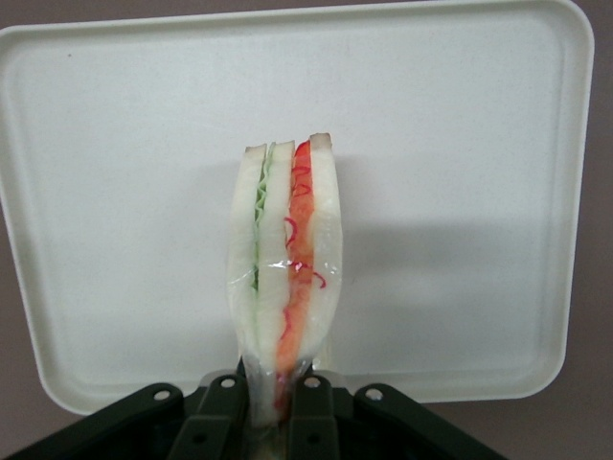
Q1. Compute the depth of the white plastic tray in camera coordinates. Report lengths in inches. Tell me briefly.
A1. 9.5 inches from the camera.

